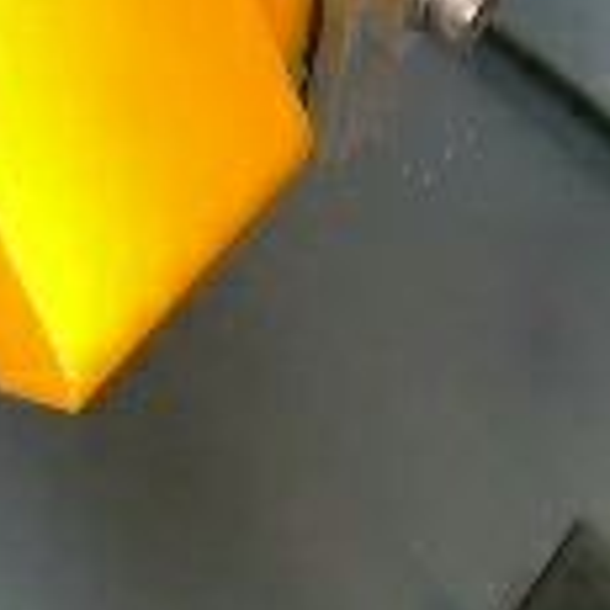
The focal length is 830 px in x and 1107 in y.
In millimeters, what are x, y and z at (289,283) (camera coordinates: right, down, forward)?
(-5, -5, 258)

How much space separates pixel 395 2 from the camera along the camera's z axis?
0.394ft

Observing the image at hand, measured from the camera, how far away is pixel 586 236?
28.5cm

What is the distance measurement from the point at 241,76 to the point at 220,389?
14.4 centimetres

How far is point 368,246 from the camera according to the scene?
26.8 centimetres

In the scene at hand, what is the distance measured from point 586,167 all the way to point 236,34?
0.220 meters

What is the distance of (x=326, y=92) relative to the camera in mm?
126

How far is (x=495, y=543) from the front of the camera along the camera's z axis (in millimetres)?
240

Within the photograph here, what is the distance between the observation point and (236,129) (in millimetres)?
103

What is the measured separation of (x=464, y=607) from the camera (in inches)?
9.12

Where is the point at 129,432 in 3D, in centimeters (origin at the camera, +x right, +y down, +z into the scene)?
(-4.9, 2.6, 23.0)

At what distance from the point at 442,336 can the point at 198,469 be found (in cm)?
8.1

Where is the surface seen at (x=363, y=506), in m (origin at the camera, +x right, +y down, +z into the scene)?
(0.015, 0.040, 0.236)

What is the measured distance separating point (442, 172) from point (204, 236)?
0.640 ft

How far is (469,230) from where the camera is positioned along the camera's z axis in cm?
27.8

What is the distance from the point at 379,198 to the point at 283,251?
36 millimetres

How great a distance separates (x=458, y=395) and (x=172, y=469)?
8.5cm

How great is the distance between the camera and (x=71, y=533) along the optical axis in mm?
217
